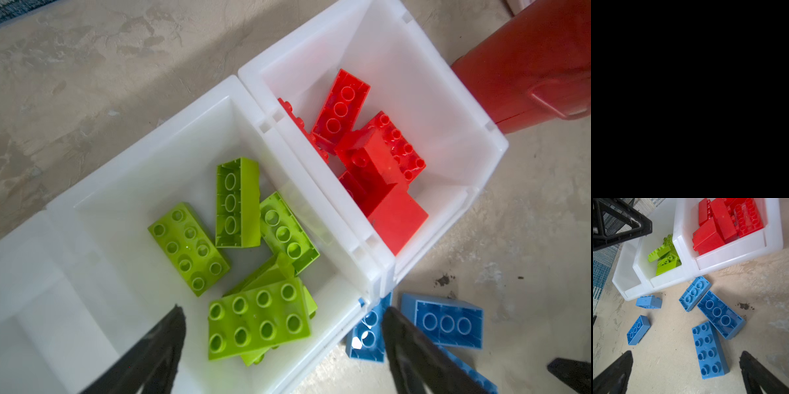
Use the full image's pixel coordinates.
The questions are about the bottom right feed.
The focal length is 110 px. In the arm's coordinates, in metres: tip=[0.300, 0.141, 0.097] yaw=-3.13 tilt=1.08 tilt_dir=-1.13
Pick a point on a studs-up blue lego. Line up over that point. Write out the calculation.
Studs-up blue lego: at (710, 349)
Spot straight below the gripper: (716, 356)
Gap right in the image ≈ -0.005 m
Gap up in the image ≈ 0.007 m
Image right, in the arm's axes = (cos(yaw), sin(yaw)) = (cos(-3.13), sin(-3.13)) = (-1.000, -0.012)
Image up, in the arm's axes = (-sin(yaw), cos(yaw)) = (0.012, -1.000)
Move = gap right · image right + gap up · image up = -0.005 · (-1.000, -0.012) + 0.007 · (0.012, -1.000) = (0.005, -0.007) m
New position = tip + move = (0.300, 0.141) + (0.005, -0.007) = (0.305, 0.134) m
Length of the move = √(0.005² + (-0.007)²) = 0.009 m
Already lined up (within 0.02 m)? 0.009 < 0.02, so yes
